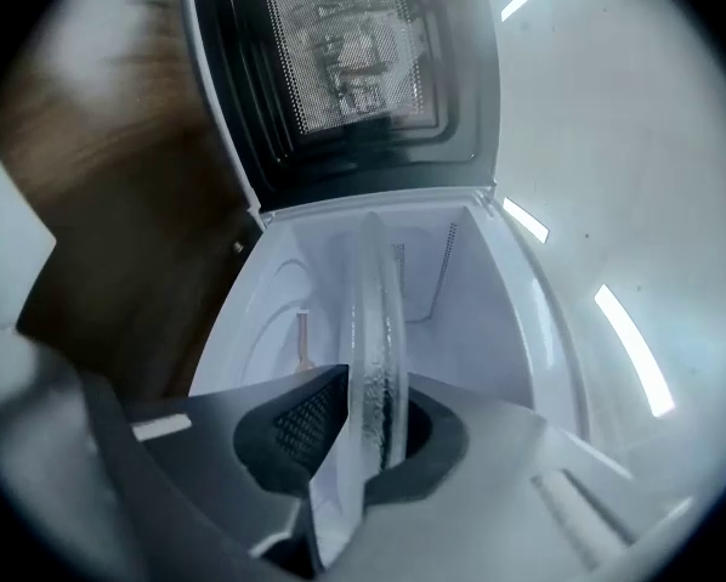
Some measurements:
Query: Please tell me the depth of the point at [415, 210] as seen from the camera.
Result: 16.5 centimeters
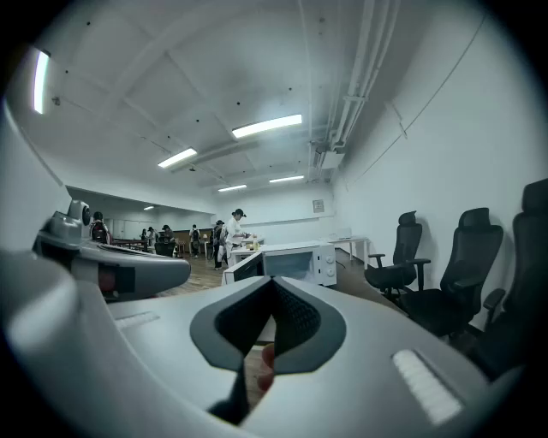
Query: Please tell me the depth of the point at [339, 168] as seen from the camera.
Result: 394.2 centimeters
